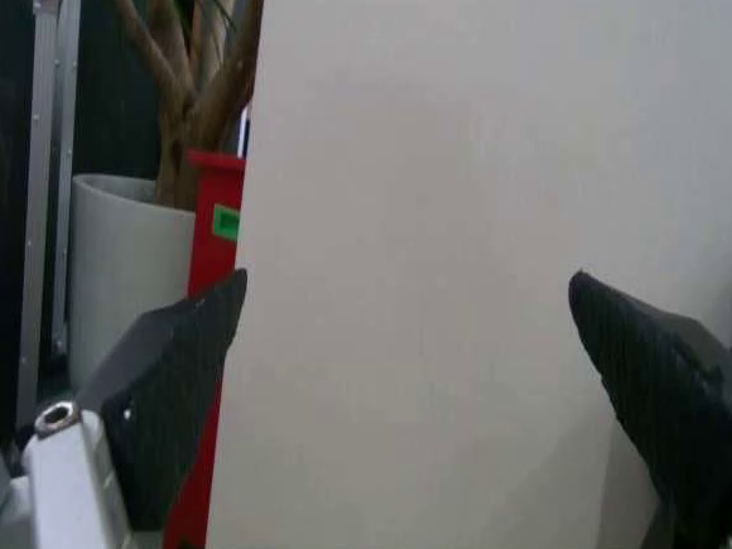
* **the spot at pixel (x=404, y=145) camera range:** 482 millimetres.
* **more remote of the spot at pixel (x=533, y=385) and the spot at pixel (x=176, y=91):** The spot at pixel (x=176, y=91).
* **the spot at pixel (x=542, y=457) z distance from camera:** 458 millimetres.
* **camera range to the spot at pixel (x=620, y=229):** 429 millimetres.
* **the spot at pixel (x=683, y=9) z-depth:** 407 millimetres.
* **measured depth of the spot at pixel (x=571, y=361):** 447 millimetres.
